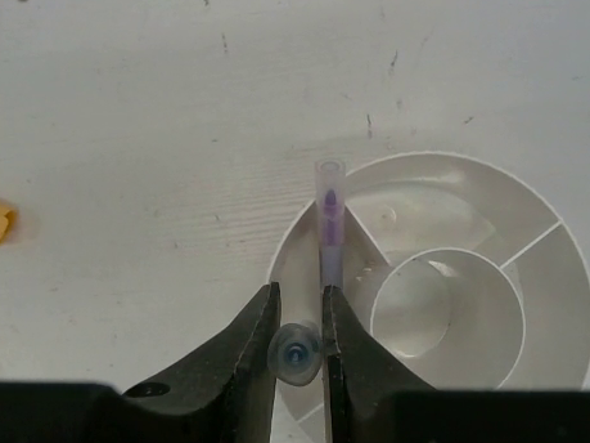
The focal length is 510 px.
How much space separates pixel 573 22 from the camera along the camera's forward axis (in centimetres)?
32.2

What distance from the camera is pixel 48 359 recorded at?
1.006 feet

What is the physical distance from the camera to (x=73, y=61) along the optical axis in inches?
12.66

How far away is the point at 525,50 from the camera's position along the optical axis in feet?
1.052

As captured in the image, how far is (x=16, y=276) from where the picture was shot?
311 millimetres

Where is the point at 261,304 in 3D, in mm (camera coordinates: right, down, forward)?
(-8, 21, 126)

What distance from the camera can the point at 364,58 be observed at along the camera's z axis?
0.321m

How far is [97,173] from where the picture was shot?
1.036 ft

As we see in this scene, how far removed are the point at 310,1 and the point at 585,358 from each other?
25.8 centimetres

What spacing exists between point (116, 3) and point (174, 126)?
0.283ft

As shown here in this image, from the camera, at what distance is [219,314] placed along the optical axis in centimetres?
30.8

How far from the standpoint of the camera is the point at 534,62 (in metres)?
0.320

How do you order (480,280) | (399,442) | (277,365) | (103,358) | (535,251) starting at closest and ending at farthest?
(399,442), (277,365), (480,280), (535,251), (103,358)

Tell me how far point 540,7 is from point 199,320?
296mm

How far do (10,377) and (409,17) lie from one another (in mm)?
332

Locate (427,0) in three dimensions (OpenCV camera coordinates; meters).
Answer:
(0.085, -0.142, 0.324)

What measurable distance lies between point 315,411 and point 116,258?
16.4cm

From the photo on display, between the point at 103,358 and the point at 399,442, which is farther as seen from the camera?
the point at 103,358

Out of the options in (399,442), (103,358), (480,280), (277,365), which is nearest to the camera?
(399,442)

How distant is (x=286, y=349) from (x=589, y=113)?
0.292 m

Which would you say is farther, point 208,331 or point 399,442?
point 208,331

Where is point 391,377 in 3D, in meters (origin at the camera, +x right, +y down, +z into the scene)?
(0.016, 0.026, 0.081)

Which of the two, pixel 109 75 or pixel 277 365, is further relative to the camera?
pixel 109 75
